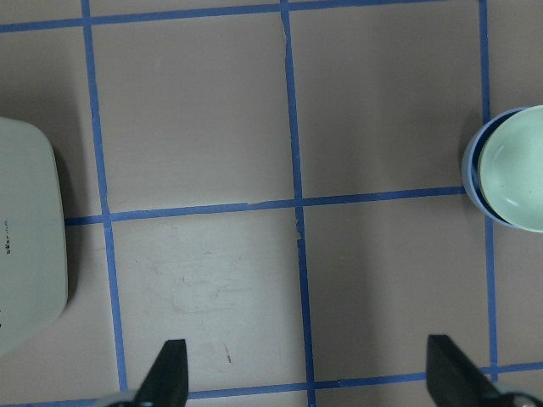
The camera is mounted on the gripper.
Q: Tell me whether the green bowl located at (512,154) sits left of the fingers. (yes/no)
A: No.
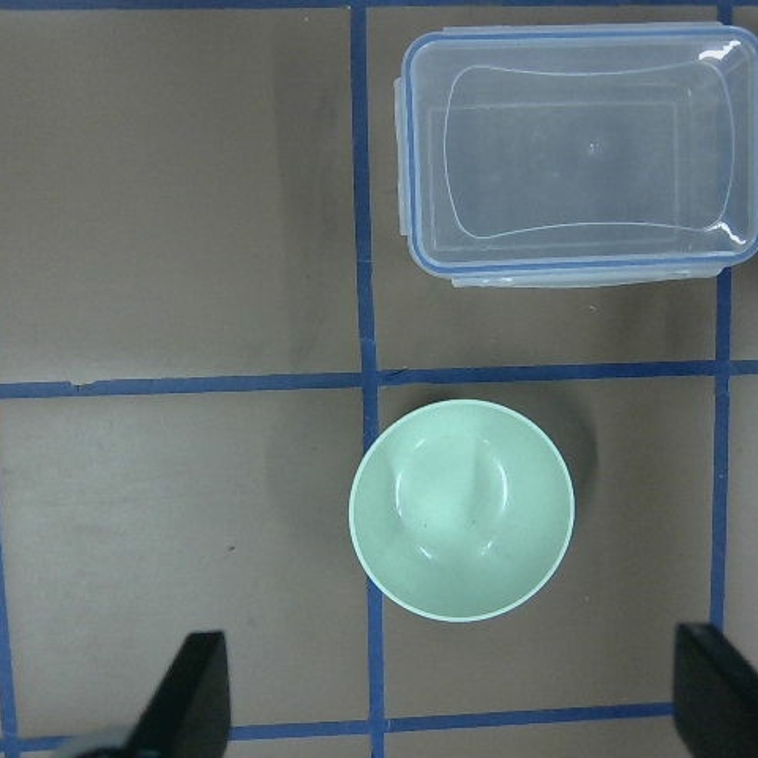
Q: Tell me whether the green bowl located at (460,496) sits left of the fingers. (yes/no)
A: No.
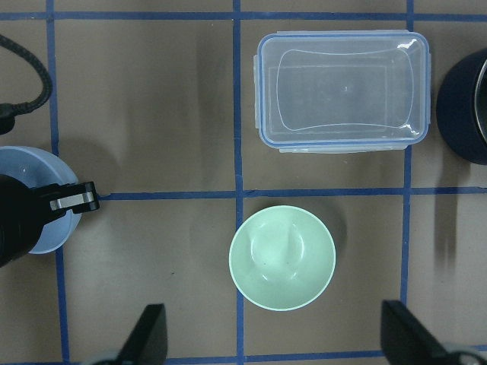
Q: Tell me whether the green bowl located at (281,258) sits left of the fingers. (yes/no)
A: No.
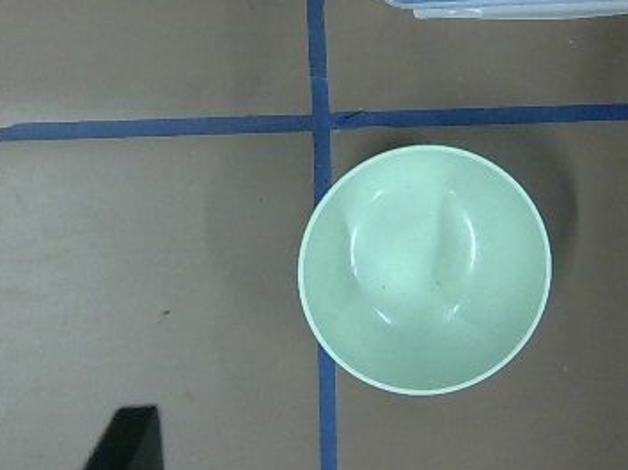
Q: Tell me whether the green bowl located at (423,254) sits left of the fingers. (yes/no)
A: No.
